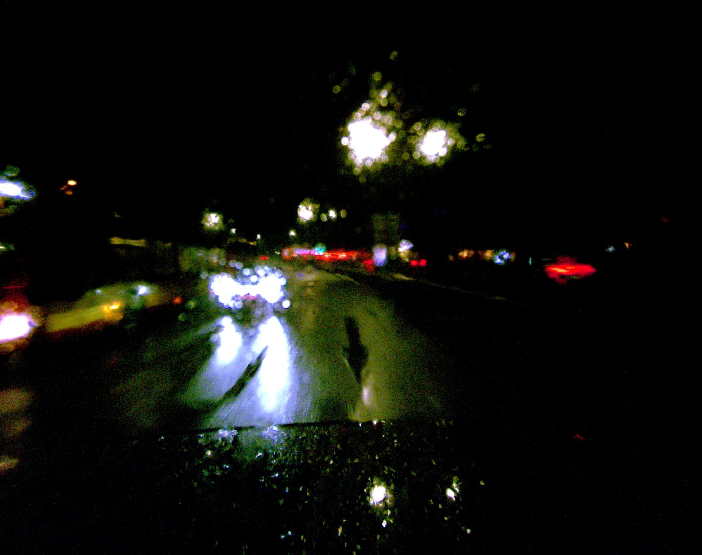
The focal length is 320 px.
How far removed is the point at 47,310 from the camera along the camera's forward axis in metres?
5.20

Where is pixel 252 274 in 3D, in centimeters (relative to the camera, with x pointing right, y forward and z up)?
(-392, 1241, 12)

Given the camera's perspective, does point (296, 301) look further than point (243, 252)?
Yes

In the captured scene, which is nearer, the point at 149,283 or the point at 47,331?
the point at 47,331

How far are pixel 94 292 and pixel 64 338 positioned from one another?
1.11 meters

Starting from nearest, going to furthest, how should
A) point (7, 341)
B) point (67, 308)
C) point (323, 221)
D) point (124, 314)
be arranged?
point (7, 341) < point (67, 308) < point (124, 314) < point (323, 221)

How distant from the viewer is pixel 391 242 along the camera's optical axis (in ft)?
89.1

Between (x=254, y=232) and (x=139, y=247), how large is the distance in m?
53.5

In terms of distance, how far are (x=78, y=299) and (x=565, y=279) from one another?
17456 mm

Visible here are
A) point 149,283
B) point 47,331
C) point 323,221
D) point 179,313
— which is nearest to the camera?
point 47,331

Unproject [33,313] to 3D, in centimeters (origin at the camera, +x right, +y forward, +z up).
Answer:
(-509, 492, -56)

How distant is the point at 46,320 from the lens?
5151 millimetres

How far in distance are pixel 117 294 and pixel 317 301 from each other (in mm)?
7312

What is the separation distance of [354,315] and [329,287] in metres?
9.11

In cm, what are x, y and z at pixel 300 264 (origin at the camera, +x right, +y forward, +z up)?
(-1085, 6614, 273)

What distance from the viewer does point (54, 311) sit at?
5.25m

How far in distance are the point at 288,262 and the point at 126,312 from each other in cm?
7048

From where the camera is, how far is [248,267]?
1001 cm

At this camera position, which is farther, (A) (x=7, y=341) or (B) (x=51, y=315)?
(B) (x=51, y=315)

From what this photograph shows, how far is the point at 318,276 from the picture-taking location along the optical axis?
32.6 m

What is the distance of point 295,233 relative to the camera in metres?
61.7

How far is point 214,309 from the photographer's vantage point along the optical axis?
11698mm

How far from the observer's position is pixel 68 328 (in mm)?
5588
